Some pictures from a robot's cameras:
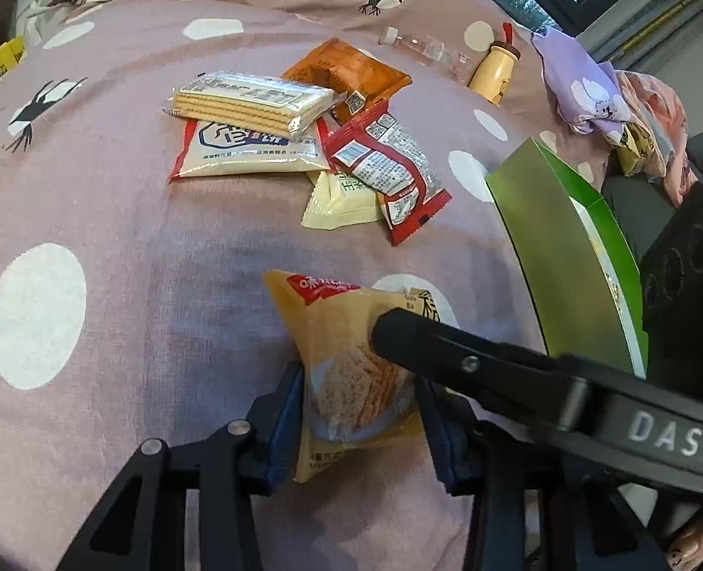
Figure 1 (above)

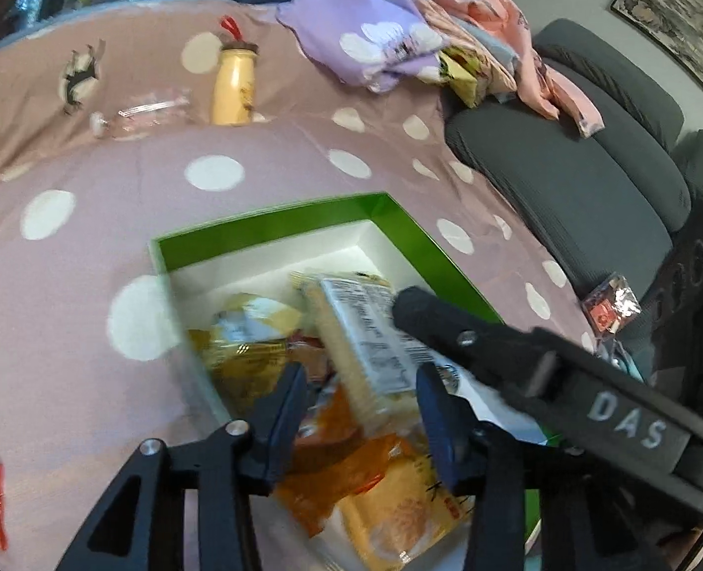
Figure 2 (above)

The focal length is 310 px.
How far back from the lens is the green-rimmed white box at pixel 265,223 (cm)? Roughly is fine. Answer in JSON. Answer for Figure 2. {"value_cm": 20}
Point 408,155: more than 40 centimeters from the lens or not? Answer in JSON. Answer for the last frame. {"value": true}
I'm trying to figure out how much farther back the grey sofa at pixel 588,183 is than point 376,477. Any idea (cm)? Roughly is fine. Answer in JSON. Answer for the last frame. {"value_cm": 39}
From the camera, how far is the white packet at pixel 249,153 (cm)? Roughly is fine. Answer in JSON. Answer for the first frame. {"value_cm": 15}
